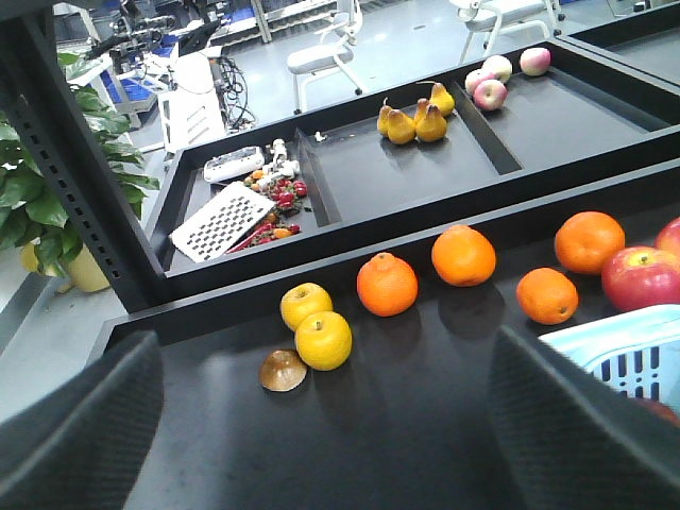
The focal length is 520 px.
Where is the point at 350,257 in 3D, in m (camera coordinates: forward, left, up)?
(0.856, -0.035, -0.041)

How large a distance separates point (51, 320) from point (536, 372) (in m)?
2.627

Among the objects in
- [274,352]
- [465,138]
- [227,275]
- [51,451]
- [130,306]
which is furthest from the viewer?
[465,138]

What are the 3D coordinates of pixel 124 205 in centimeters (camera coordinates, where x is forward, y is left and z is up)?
(84.5, 32.5, 4.3)

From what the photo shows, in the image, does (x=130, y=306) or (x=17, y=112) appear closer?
(x=17, y=112)

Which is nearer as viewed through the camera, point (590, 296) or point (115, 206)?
point (590, 296)

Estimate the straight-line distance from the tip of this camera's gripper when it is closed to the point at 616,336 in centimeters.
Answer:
46.6

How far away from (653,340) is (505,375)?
0.464 meters

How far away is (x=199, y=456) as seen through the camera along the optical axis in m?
0.683

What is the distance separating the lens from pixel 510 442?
11.2 cm

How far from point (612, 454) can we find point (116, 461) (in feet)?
0.272

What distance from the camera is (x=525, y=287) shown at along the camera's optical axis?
71.1 centimetres

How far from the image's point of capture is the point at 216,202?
1240 millimetres

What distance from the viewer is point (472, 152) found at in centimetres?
120.6

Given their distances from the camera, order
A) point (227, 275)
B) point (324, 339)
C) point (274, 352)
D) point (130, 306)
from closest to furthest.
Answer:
1. point (324, 339)
2. point (274, 352)
3. point (130, 306)
4. point (227, 275)

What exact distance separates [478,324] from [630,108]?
2.438 feet

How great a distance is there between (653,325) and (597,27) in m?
1.271

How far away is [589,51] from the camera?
1.346 m

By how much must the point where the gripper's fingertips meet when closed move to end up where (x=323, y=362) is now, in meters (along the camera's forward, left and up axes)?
(0.602, 0.007, -0.148)

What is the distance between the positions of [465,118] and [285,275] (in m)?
0.737

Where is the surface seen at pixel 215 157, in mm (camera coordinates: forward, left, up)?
(1539, 331, 219)

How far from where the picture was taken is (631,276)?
2.132ft

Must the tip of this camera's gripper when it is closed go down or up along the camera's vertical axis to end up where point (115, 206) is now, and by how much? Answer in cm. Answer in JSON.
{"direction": "up", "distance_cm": 7.1}

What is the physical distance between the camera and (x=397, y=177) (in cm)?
119.8

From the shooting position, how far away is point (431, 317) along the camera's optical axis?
2.593 ft

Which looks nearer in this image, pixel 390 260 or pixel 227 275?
pixel 390 260

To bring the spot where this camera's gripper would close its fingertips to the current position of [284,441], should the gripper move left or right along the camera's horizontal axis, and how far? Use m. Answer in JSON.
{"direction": "left", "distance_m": 0.056}
